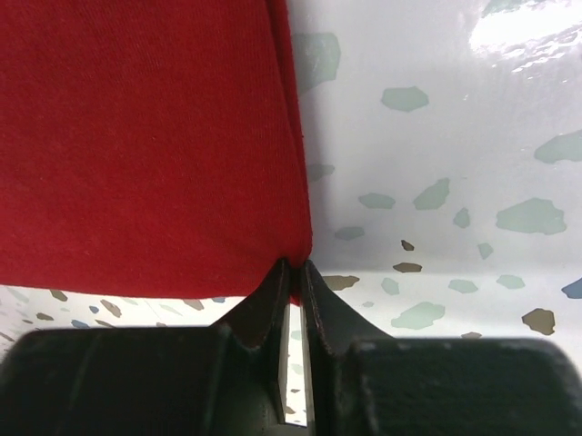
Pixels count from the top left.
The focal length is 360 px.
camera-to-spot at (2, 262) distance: 19.5 cm
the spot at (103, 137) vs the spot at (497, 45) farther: the spot at (103, 137)
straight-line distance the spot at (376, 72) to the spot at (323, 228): 6.0 cm
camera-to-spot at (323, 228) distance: 13.3 cm
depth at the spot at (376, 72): 8.9 cm
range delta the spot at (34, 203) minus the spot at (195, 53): 6.2 cm
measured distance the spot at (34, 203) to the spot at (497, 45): 17.9 cm
